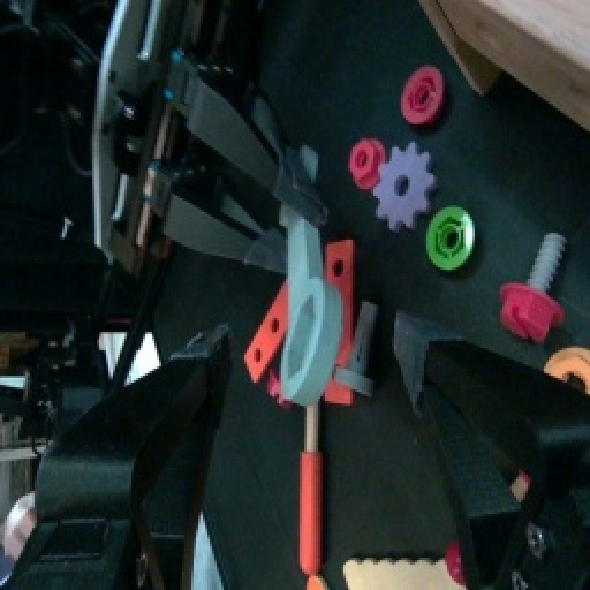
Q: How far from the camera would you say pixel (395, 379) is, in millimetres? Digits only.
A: 268
